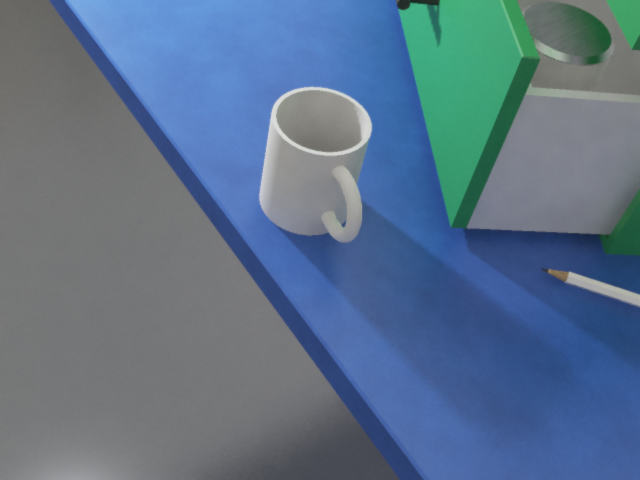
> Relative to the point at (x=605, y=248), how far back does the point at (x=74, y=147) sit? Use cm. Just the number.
96.0
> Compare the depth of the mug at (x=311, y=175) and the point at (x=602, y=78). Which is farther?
point at (x=602, y=78)
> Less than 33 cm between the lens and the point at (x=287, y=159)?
no
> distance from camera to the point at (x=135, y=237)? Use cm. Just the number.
147.7
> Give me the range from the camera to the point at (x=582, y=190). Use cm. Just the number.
59.8
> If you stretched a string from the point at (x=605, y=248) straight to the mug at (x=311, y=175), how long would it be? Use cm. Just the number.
24.3
